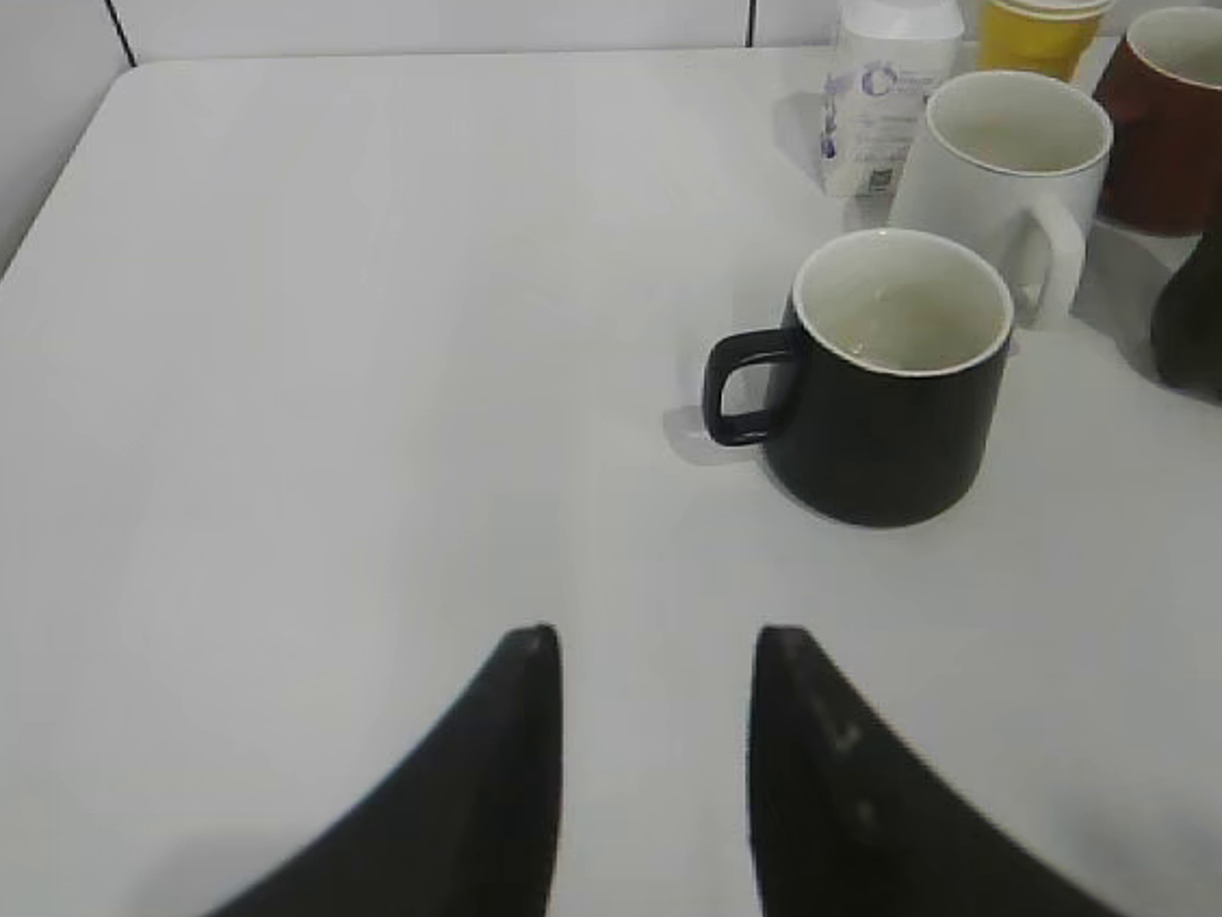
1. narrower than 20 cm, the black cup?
Yes
